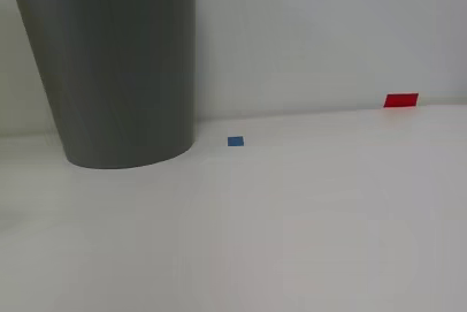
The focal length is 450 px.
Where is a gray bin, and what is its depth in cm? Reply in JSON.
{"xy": [110, 29], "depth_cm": 41.7}
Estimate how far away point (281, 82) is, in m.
0.618
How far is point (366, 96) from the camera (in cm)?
62.8
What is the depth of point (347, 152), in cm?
48.0
